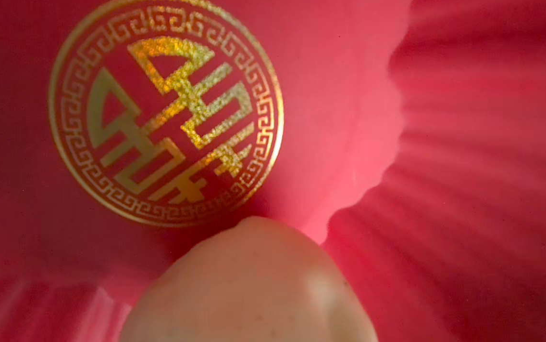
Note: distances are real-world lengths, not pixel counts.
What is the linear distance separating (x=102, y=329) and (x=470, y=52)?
13.3 centimetres

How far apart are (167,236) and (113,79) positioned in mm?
47

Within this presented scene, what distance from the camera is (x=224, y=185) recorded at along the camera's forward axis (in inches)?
3.83

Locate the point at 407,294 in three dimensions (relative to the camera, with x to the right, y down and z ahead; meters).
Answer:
(0.046, 0.040, 0.112)

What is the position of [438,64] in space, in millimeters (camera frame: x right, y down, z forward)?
(42, -25, 91)

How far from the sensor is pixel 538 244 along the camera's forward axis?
3.81 inches

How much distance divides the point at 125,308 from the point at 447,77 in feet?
0.398

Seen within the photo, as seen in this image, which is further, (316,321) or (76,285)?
(76,285)

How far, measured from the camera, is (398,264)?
0.113 metres

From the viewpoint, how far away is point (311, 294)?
6.9 centimetres

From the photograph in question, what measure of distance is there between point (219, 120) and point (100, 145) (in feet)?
0.103

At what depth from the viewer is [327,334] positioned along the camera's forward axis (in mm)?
66

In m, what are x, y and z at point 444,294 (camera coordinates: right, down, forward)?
(0.056, 0.038, 0.108)

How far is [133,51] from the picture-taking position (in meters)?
0.075

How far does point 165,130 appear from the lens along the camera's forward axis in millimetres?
85

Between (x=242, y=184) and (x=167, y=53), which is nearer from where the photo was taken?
(x=167, y=53)

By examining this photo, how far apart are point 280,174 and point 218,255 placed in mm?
35

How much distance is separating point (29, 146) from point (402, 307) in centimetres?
12.2

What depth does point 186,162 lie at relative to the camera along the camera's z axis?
91mm

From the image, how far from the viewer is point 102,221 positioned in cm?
9.3

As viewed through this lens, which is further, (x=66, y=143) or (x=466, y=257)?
(x=466, y=257)
